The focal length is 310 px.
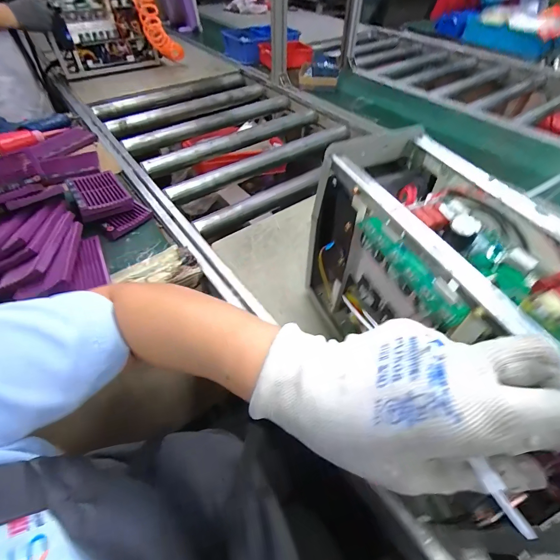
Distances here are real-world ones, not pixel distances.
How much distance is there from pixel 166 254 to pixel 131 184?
0.26 meters

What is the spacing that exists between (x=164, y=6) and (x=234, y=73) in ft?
2.52

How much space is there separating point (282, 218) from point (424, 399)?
0.55m

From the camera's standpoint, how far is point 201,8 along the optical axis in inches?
82.93

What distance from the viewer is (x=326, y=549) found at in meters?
0.43

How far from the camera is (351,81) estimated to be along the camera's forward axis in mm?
1144

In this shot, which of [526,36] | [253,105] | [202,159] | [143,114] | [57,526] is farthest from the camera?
[526,36]

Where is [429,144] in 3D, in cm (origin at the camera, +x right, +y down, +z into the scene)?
(17.0, -15.4, 35.2)

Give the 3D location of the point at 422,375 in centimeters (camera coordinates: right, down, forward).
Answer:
(6.3, 4.2, 13.6)

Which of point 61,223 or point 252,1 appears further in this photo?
point 252,1

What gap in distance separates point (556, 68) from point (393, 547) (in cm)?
195.7

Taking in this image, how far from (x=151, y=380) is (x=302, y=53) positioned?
4.110 ft

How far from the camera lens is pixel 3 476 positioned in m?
0.18

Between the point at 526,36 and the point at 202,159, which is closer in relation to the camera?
the point at 202,159

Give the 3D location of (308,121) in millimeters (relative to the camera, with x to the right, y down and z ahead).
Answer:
(94, -523, 1021)

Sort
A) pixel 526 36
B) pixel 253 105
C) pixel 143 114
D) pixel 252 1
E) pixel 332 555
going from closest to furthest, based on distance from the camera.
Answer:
pixel 332 555, pixel 143 114, pixel 253 105, pixel 526 36, pixel 252 1

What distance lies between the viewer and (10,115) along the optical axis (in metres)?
0.97

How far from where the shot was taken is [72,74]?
111.8 centimetres

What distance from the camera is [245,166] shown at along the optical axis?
0.82m

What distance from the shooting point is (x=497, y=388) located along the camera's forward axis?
0.426 ft

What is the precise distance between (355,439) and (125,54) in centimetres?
144.8

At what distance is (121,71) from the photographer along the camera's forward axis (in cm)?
116.9

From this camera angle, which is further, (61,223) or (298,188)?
(298,188)
